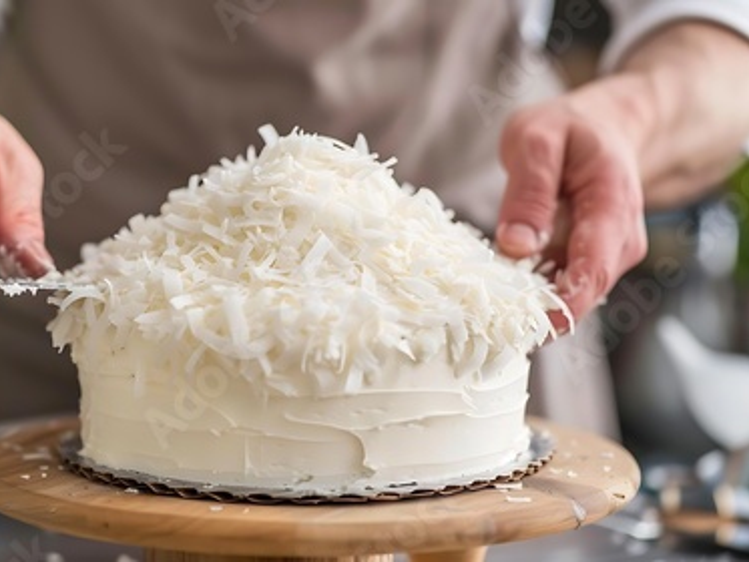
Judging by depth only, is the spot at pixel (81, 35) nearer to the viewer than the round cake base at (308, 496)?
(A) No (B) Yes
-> A
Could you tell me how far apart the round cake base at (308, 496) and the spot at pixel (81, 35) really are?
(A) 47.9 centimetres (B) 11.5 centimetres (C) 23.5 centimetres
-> A
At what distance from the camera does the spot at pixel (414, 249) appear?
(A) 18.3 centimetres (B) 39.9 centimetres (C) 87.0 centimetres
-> C
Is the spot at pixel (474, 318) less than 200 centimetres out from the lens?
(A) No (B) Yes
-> B
